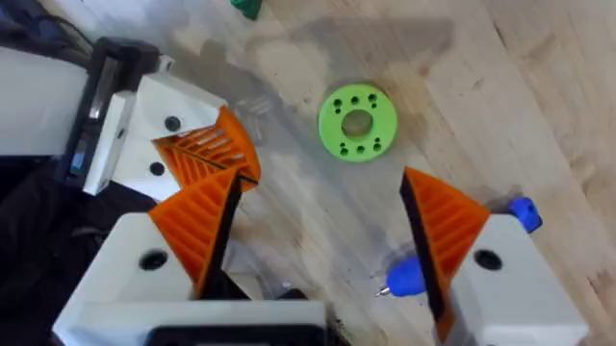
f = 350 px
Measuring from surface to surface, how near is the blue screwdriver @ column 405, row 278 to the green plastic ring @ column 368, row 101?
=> roughly 15.0 cm
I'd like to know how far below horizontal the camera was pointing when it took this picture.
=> roughly 68 deg
